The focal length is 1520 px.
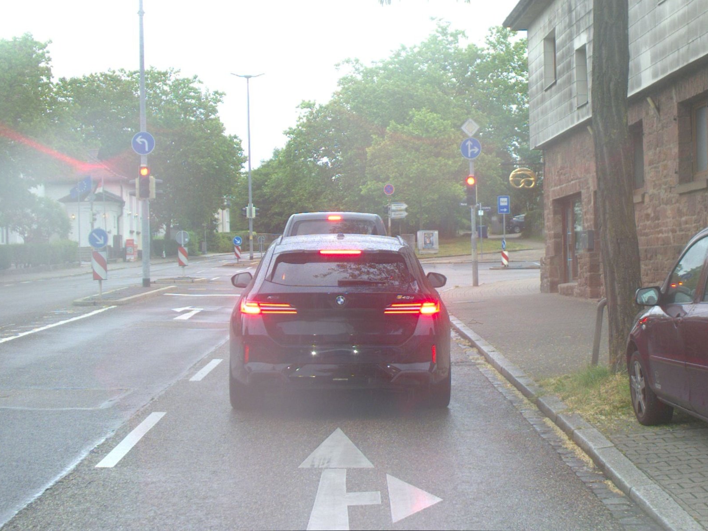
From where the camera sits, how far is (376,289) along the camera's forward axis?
12231mm

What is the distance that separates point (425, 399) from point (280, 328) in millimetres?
1299

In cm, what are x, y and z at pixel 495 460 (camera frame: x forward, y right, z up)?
(1004, 94, -129)

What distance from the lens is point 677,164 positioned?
2313 centimetres

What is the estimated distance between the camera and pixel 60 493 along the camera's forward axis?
8938 millimetres

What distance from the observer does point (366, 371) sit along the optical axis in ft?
39.8

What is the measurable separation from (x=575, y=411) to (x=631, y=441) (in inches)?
70.9

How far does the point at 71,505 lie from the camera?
27.8ft

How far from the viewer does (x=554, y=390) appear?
13.6 meters

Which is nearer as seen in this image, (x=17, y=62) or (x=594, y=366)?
(x=594, y=366)

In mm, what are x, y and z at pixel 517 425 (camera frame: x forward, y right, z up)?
(12018, 1298, -1258)

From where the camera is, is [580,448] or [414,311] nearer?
[580,448]

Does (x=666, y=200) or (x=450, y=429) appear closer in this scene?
(x=450, y=429)

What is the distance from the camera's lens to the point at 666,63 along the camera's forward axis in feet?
73.9

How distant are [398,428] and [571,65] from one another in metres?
19.4

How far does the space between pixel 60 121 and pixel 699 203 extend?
47368mm

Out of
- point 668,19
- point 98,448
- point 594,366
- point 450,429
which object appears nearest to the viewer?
point 98,448

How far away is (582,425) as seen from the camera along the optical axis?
11.3 m

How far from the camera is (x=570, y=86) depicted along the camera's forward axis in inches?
1214

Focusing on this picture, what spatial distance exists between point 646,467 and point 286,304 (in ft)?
12.5

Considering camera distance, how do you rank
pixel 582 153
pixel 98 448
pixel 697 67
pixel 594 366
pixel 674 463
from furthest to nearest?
1. pixel 582 153
2. pixel 697 67
3. pixel 594 366
4. pixel 98 448
5. pixel 674 463

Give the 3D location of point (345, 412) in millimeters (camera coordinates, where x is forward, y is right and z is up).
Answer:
(12204, -68, -1171)

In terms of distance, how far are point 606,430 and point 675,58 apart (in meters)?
12.2
